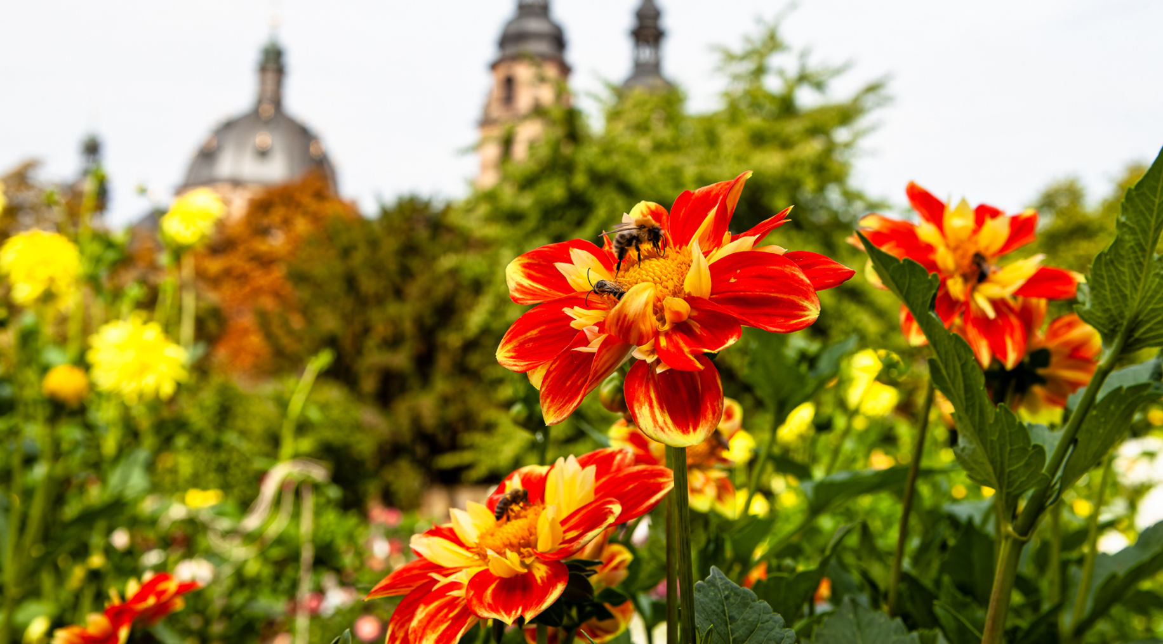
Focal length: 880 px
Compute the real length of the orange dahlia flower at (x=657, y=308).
0.096 metres
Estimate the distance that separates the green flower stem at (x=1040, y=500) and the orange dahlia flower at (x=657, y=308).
0.115 metres
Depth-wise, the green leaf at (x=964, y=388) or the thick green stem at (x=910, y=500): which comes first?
The green leaf
